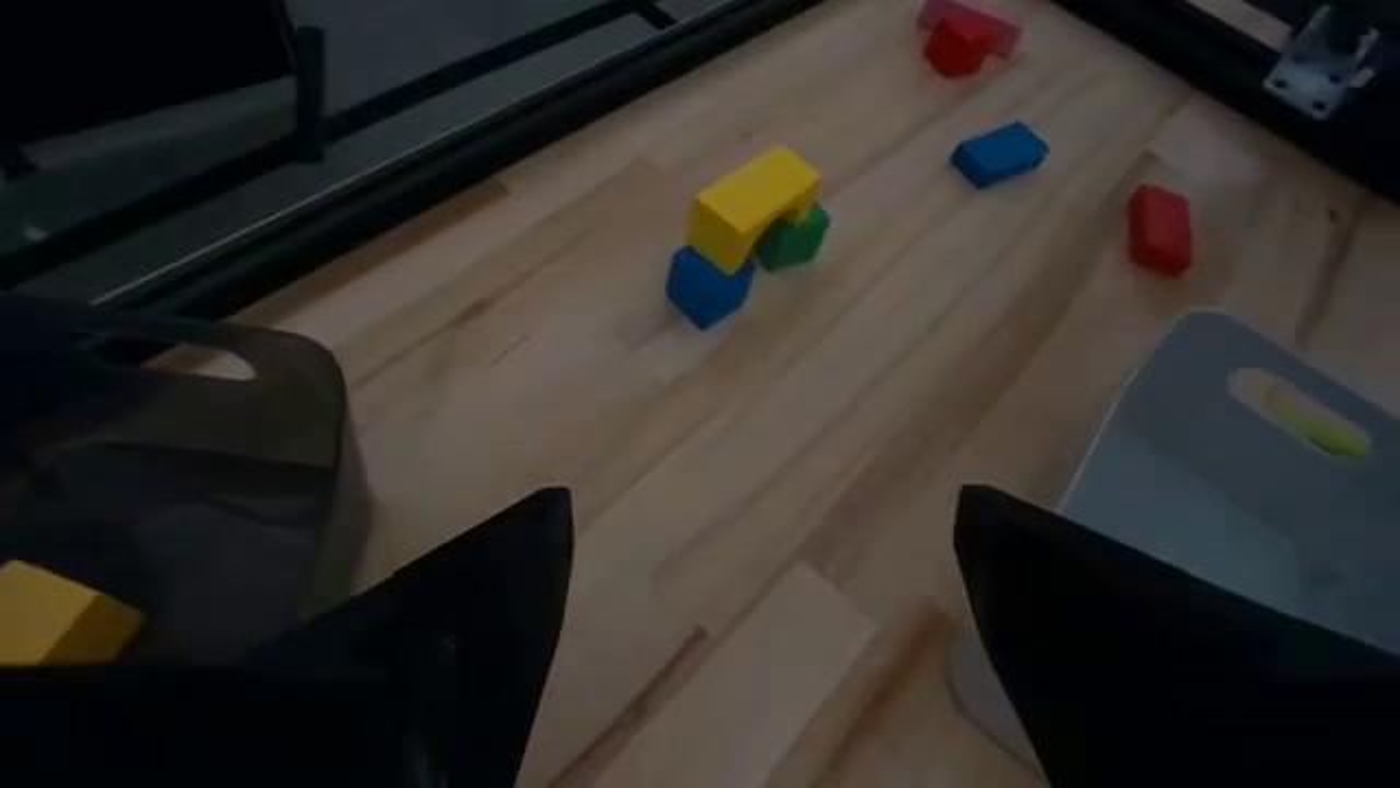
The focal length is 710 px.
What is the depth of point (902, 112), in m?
0.472
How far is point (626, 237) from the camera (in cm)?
37.5
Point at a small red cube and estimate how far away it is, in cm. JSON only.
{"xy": [1160, 209], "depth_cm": 44.1}
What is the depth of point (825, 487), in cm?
31.8
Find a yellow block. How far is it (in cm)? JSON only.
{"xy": [766, 193], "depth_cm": 32.3}
